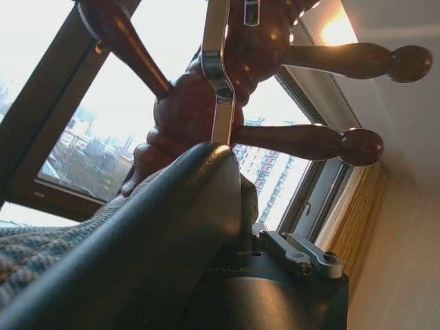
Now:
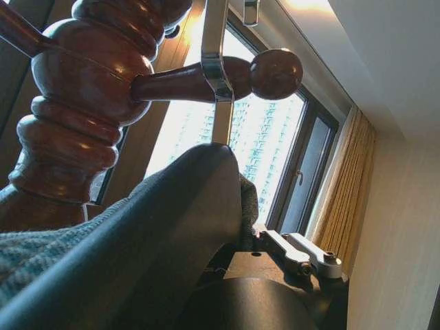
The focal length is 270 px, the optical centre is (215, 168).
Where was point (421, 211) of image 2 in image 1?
[425, 259]
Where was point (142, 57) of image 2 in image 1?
[241, 108]
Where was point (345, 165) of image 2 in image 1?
[354, 202]
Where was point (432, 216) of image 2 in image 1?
[436, 267]
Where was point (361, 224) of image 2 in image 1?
[362, 263]
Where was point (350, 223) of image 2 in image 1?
[352, 260]
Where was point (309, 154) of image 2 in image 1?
[319, 186]
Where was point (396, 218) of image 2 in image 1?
[399, 263]
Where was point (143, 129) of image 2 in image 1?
hidden
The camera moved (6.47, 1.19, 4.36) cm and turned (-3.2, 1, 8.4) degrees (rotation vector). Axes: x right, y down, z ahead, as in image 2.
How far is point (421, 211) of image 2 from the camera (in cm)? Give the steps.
In image 1: (425, 259)
Lens distortion: small
Without the rotation = (425, 259) rotated by (3.2, -1, -8.4) degrees = (424, 211)
Disparity in x = 424 − 421 = 3 px, too small to triangulate
Estimated depth ≈ 203.4 cm
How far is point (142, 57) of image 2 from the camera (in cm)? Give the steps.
In image 1: (241, 108)
Lens distortion: small
Without the rotation = (241, 108) rotated by (3.2, -1, -8.4) degrees = (226, 89)
Disparity in x = 226 − 142 = 84 px
Pixels from centre = 226 − 215 = 11 px
Depth = (focal length × move right − pixels from centre × move ahead) / disparity = (270 × 6.47 − 11 × 4.36) / 84 = (1746.9 − 47.96) / 84 = 1698.94 / 84 = 20.2 cm
